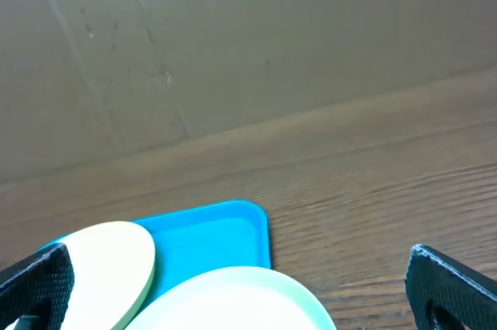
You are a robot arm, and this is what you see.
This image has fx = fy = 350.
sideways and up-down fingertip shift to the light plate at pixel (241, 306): 0.2 centimeters right / 17.4 centimeters down
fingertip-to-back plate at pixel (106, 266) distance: 34.9 centimeters
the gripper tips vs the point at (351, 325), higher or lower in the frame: higher
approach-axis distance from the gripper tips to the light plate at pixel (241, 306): 12.8 centimeters
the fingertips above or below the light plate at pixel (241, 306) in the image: above
